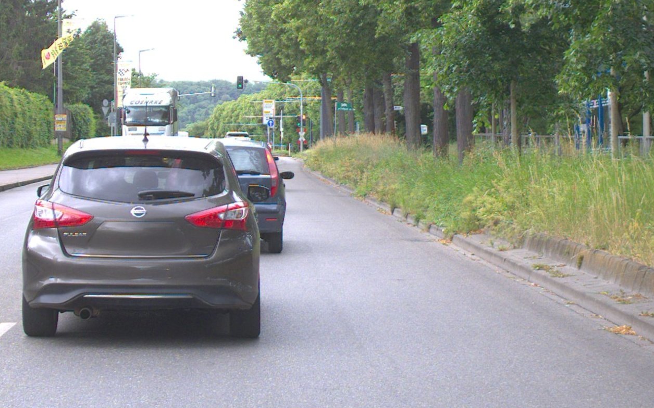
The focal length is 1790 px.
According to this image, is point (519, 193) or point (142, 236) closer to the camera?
point (142, 236)

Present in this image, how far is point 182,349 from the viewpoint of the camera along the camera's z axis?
12.9 metres

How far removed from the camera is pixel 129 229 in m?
12.5

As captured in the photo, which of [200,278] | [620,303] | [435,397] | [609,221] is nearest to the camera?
[435,397]

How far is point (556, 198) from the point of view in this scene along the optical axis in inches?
887

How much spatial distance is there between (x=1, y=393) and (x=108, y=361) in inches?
64.5

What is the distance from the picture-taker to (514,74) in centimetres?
3320

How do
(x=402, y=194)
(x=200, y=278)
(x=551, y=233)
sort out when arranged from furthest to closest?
1. (x=402, y=194)
2. (x=551, y=233)
3. (x=200, y=278)

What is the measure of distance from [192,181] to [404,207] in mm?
24075

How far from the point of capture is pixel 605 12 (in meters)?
25.8

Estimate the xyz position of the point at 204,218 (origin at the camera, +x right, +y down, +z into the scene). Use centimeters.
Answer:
(-87, 10, 1261)

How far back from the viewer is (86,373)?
1149 centimetres

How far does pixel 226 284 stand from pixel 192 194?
69cm

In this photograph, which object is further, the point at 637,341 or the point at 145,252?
the point at 637,341

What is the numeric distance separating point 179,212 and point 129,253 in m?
0.46

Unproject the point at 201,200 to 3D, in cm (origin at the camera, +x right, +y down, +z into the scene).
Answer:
(-88, -3, 1262)

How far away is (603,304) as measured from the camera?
16.2 meters

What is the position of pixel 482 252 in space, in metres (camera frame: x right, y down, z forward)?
(2.14, 0.65, 24.63)

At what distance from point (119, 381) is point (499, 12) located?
22800mm

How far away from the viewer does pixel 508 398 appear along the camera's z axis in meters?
10.8

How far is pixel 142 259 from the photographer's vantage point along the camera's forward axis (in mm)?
12528

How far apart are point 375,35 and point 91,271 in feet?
158

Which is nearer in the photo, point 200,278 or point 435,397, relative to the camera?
point 435,397
